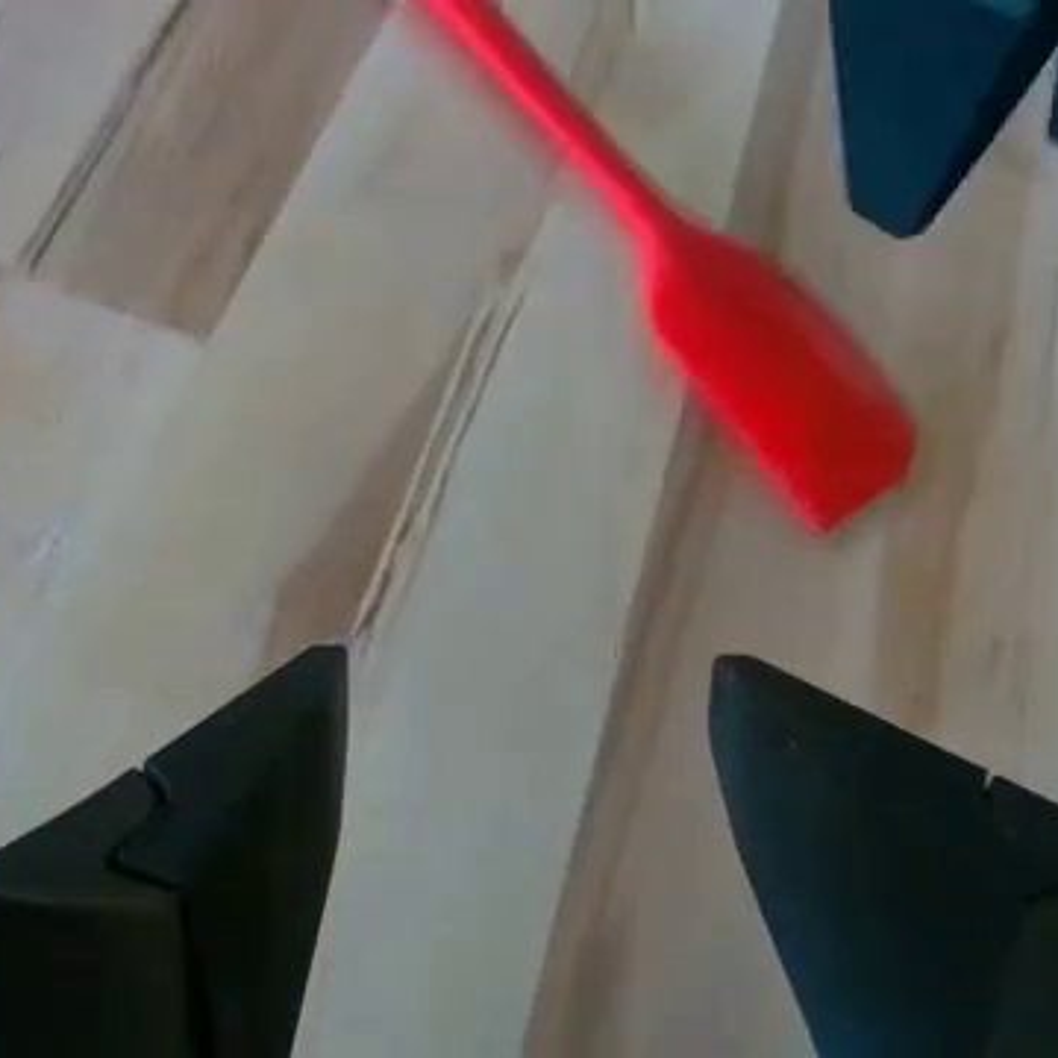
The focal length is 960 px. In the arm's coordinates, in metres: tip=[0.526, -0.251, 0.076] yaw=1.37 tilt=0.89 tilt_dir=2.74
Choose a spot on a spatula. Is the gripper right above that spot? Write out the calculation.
Spatula: at (739, 339)
Going straight down, the gripper lands at: (429, 801)
Error right in the image ≈ 0.058 m
Error up in the image ≈ 0.090 m
Image right, in the arm's axes = (cos(yaw), sin(yaw)) = (cos(1.37), sin(1.37)) = (0.199, 0.980)
Image up, in the arm's axes = (-sin(yaw), cos(yaw)) = (-0.980, 0.199)
Move = error right · image right + error up · image up = 0.058 · (0.199, 0.980) + 0.090 · (-0.980, 0.199) = (-0.077, 0.075) m
Target = tip + move = (0.526, -0.251) + (-0.077, 0.075) = (0.449, -0.176) m
Length of the move = √((-0.077)² + 0.075²) = 0.107 m
Lined up (within 0.02 m)? 0.107 ≥ 0.02, so no
